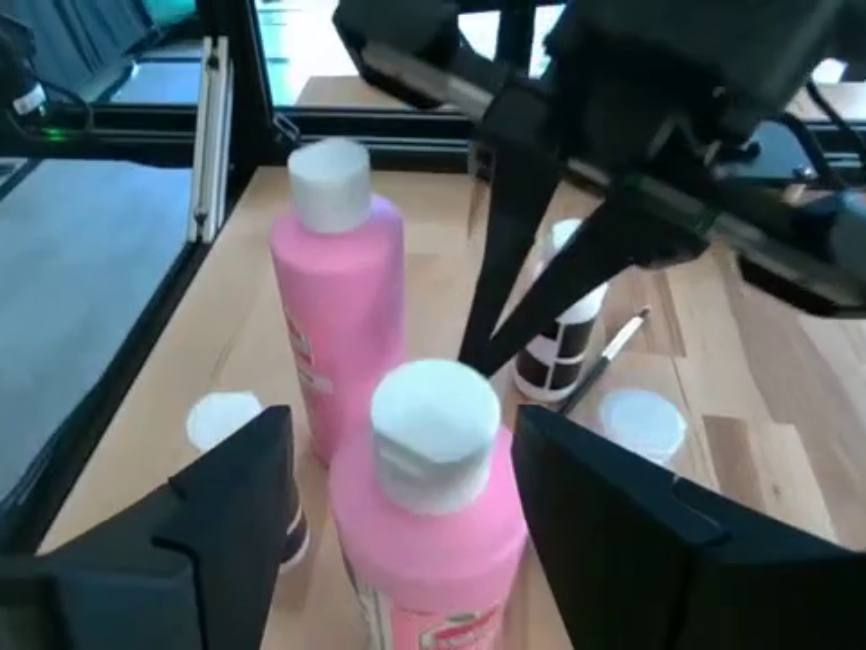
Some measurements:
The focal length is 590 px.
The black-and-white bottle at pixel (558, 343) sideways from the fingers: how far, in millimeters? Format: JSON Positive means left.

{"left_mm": -87}

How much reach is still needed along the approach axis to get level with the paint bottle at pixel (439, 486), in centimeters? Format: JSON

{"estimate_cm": 0.6}

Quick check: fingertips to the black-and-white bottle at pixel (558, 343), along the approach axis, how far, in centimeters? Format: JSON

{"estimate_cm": 16.8}

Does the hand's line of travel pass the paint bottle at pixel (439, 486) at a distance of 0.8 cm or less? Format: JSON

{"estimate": false}

